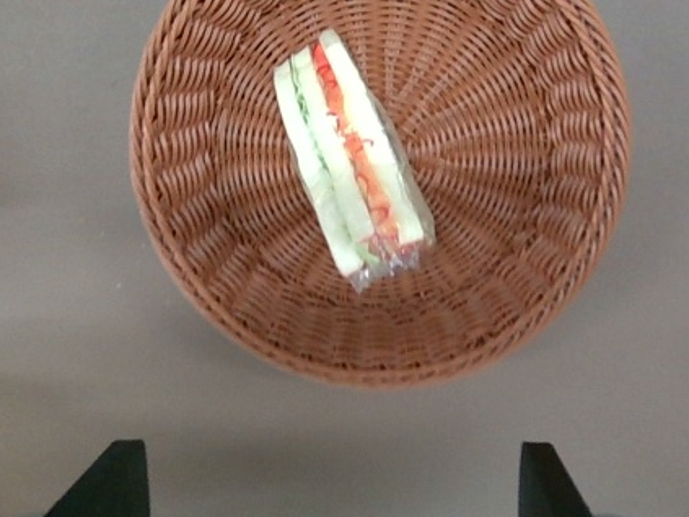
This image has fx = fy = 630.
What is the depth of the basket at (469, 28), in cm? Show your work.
True size: about 28.7 cm
Edge pixels: (131, 136), (627, 136)
Size in the image = 627 - 131 = 496 px
Distance = focal length * true size / size in the image = 630 * 28.7 / 496 = 36.5 cm
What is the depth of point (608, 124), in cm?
35.8
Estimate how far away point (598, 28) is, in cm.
34.5
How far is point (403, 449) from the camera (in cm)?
48.6
